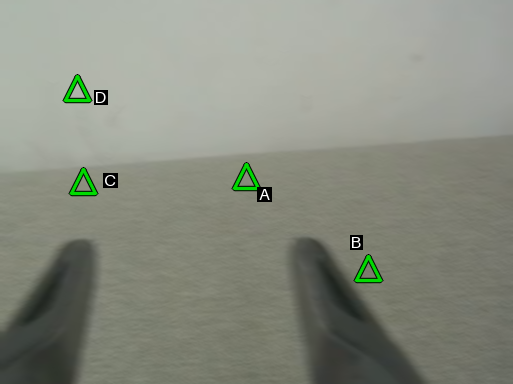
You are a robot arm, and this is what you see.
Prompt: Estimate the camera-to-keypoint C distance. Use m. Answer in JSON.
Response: {"value_m": 0.435}

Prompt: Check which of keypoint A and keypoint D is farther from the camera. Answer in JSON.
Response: {"value": "keypoint D"}

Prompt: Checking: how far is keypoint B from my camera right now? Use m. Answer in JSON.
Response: {"value_m": 0.320}

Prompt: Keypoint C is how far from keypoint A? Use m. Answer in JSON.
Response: {"value_m": 0.143}

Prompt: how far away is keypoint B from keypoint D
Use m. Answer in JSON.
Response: {"value_m": 0.393}

